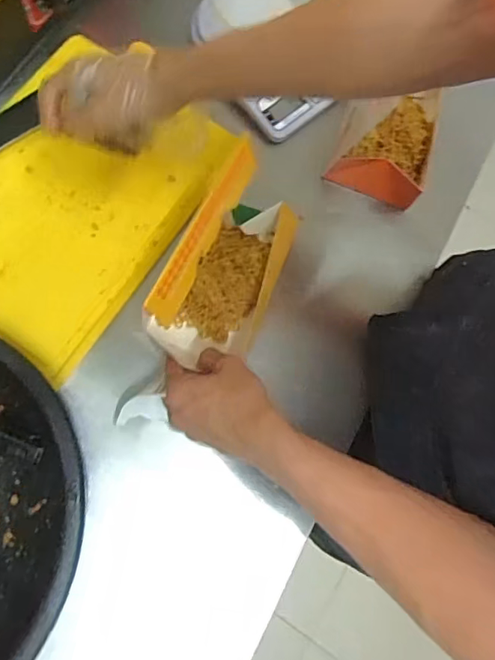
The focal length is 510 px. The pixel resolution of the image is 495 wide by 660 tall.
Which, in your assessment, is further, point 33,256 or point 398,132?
point 398,132

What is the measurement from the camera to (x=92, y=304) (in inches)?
20.80

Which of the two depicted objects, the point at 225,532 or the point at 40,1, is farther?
the point at 225,532

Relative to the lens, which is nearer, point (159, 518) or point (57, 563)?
point (57, 563)

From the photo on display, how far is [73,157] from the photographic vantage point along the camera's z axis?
53.3cm

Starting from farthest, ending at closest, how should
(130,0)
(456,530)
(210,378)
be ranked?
(130,0), (210,378), (456,530)

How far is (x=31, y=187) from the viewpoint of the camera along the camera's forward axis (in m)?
0.533

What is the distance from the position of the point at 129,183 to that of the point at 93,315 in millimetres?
149

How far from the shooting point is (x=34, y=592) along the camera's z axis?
45.8 cm

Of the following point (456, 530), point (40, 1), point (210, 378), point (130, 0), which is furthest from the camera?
point (130, 0)

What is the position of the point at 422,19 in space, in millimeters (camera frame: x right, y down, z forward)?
(111, -196, 307)

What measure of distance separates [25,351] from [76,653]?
0.964 ft

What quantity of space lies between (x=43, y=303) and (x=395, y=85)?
386mm

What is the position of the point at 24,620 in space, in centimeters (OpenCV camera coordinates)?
(-18.4, 23.4, 45.0)

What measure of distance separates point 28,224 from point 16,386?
0.170m

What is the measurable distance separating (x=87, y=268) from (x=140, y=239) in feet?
0.210

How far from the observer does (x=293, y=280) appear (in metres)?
0.575

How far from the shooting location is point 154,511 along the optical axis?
652 mm

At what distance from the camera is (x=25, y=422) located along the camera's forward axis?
0.481 meters

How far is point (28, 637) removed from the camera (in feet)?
1.462

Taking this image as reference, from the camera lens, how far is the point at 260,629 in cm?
57.2

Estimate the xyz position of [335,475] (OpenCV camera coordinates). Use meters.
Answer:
(0.060, 0.098, 0.378)

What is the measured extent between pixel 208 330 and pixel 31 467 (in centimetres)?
20.6
